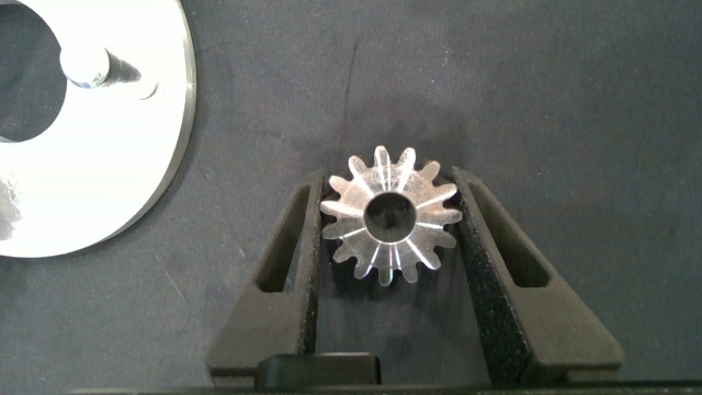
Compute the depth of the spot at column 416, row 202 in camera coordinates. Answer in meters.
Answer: About 0.105 m
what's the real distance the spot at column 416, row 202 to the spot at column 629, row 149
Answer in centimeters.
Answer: About 7.8 cm
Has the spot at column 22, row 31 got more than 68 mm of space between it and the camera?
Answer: Yes
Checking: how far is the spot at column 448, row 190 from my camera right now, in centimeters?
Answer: About 10.6 cm
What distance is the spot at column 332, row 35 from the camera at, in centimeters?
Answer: About 12.4 cm
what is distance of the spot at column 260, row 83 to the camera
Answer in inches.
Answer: About 5.0 in
